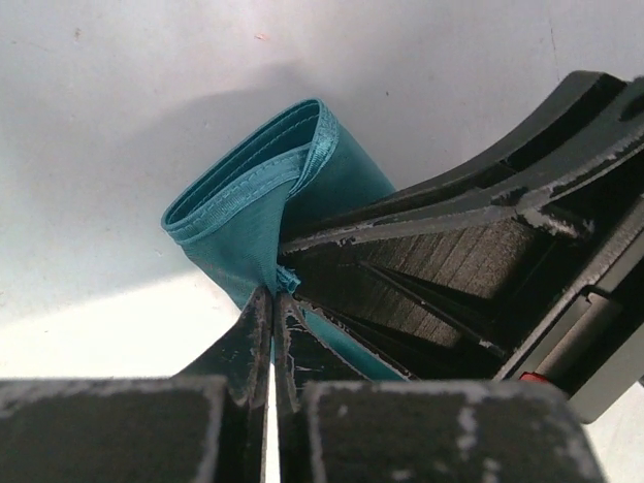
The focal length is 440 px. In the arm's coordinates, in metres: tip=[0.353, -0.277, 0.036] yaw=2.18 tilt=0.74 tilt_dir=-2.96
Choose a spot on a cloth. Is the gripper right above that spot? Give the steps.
Cloth: pixel (298, 174)
Going straight down, the gripper lands at: (253, 282)
Offset right in the picture: about 0.008 m
Offset up in the picture: about 0.042 m
Picture right, in the arm's axes = (cos(yaw), sin(yaw)) = (cos(2.18), sin(2.18)) = (-0.572, 0.820)
Picture up, in the arm's axes = (-sin(yaw), cos(yaw)) = (-0.820, -0.572)
Move = offset right * picture right + offset up * picture up = 0.008 * (-0.572, 0.820) + 0.042 * (-0.820, -0.572) = (-0.039, -0.017) m
Goal = tip + move = (0.353, -0.277) + (-0.039, -0.017) = (0.314, -0.294) m
Distance to move = sqrt((-0.039)^2 + (-0.017)^2) = 0.043 m
Lined up (within 0.02 m)? 0.043 >= 0.02, so no
